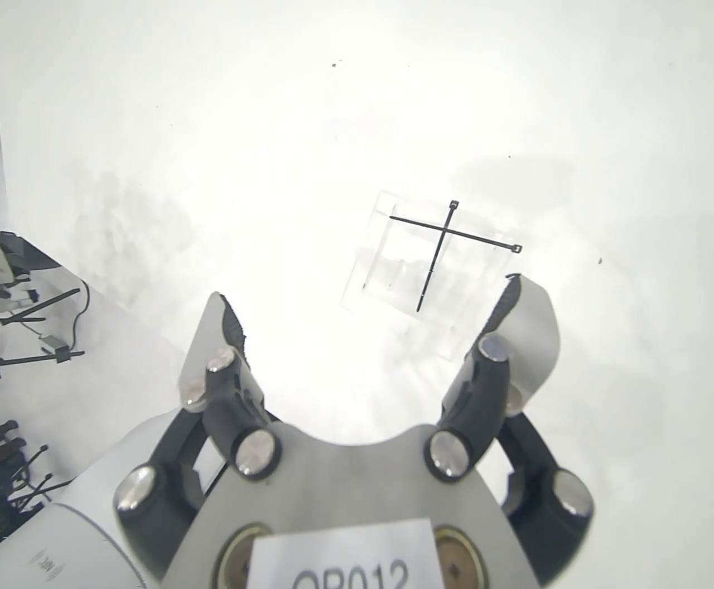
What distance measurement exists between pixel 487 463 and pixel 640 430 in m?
0.112

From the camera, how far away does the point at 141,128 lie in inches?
11.34

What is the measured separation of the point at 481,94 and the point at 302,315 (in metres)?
0.235

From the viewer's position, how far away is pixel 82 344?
191.2cm

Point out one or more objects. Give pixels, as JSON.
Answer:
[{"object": "small clear block", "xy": [385, 278]}]

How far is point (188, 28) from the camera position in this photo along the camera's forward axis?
0.240m

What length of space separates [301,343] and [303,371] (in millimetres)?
32

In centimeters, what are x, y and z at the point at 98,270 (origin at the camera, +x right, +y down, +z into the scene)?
(-40.0, -1.6, 37.1)

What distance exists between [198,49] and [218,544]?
362 millimetres

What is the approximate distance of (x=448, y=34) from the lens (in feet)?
0.563

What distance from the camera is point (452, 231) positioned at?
194mm

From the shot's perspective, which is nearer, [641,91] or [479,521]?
[479,521]

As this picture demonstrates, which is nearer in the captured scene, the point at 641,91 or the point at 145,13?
the point at 641,91

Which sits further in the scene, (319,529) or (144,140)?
(144,140)

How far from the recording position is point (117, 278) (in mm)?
358

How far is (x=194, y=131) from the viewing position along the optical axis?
262 mm

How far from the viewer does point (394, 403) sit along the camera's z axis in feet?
0.796

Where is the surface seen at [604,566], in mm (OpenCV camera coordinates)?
(199, 237, 202)
